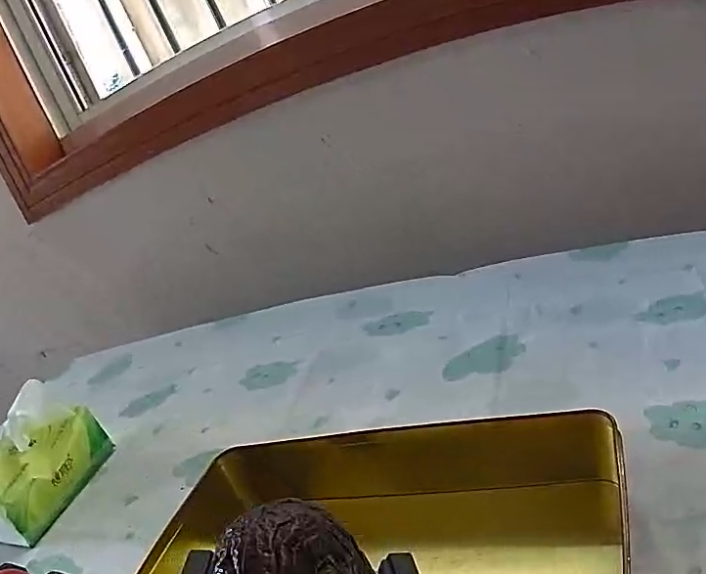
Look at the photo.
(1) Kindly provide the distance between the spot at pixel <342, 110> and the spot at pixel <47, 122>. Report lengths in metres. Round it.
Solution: around 0.57 m
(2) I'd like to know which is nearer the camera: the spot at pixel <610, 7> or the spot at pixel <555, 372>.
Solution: the spot at pixel <555, 372>
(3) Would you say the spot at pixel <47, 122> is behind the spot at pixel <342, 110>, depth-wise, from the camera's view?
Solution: yep
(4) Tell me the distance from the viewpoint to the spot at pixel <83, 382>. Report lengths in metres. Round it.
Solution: around 0.72 m
